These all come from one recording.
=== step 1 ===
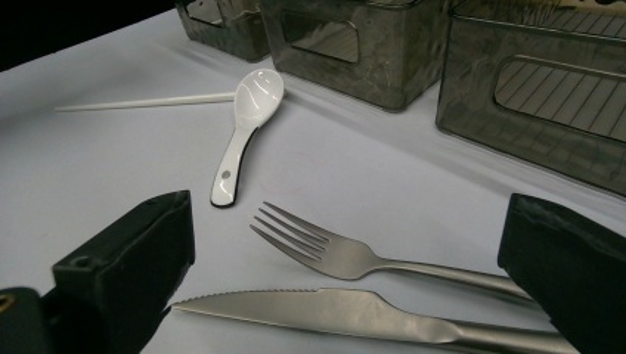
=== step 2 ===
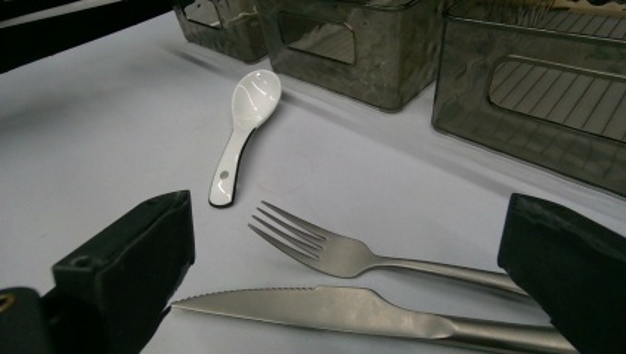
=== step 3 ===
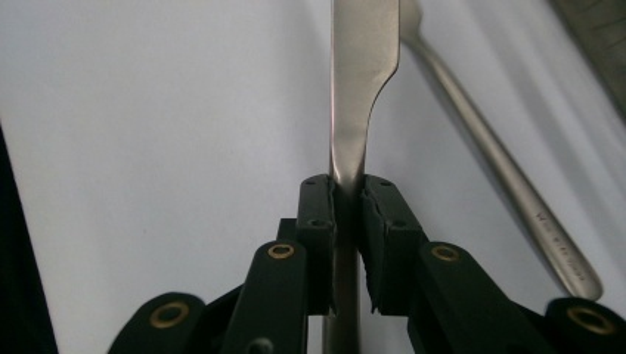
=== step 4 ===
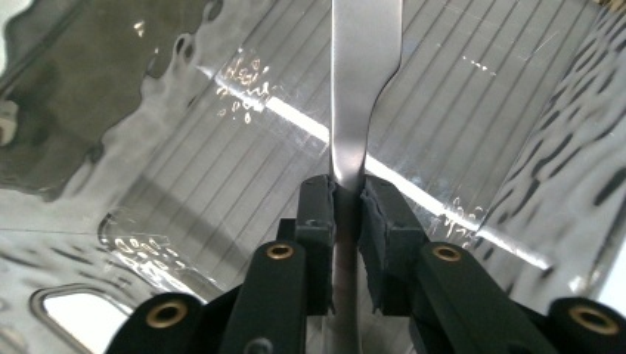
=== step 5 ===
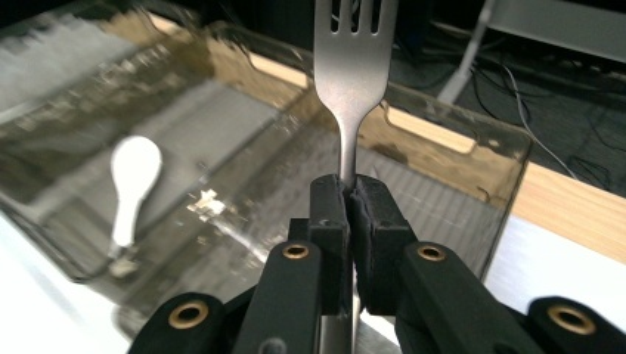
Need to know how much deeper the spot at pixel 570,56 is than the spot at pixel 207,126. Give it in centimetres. The difference in camera distance, the spot at pixel 570,56 minus the spot at pixel 207,126, is 109 cm.
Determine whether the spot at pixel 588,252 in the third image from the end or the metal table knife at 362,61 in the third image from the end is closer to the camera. In the comparison between the spot at pixel 588,252 in the third image from the end and the metal table knife at 362,61 in the third image from the end, the closer to the camera is the metal table knife at 362,61 in the third image from the end.
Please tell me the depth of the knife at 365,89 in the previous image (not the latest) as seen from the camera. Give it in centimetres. From the lens, the knife at 365,89 in the previous image (not the latest) is about 9 cm away.
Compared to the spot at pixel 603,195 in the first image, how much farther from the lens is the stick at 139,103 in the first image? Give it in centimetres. The depth of the stick at 139,103 in the first image exceeds that of the spot at pixel 603,195 in the first image by 15 cm.
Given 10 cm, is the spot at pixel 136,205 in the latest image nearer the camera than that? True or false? false
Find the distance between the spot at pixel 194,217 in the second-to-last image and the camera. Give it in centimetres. The camera is separated from the spot at pixel 194,217 in the second-to-last image by 16 cm.
